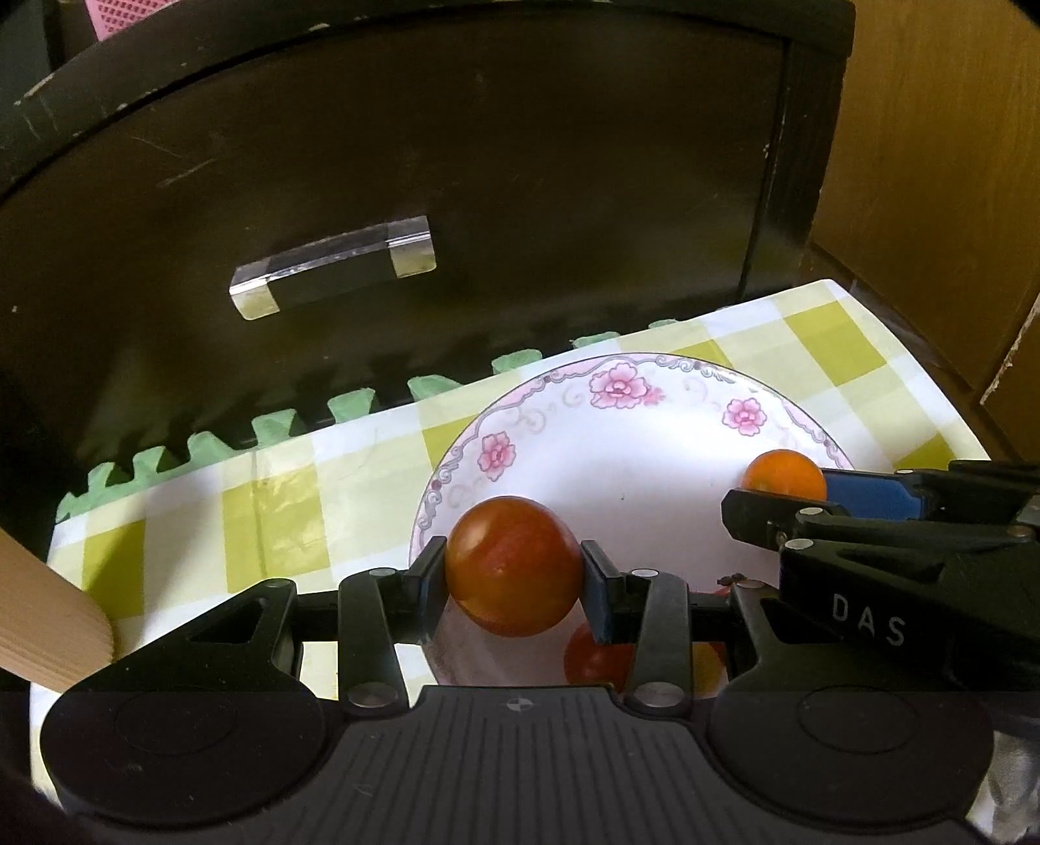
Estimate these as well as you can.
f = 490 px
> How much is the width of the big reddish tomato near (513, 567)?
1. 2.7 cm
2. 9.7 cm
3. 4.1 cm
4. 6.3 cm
3. 4.1 cm
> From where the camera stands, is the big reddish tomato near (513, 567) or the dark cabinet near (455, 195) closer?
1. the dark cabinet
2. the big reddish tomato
2. the big reddish tomato
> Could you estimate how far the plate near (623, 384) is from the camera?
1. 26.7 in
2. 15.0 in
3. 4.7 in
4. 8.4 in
4. 8.4 in
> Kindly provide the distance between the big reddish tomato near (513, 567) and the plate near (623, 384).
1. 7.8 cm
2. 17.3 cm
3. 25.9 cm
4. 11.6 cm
4. 11.6 cm
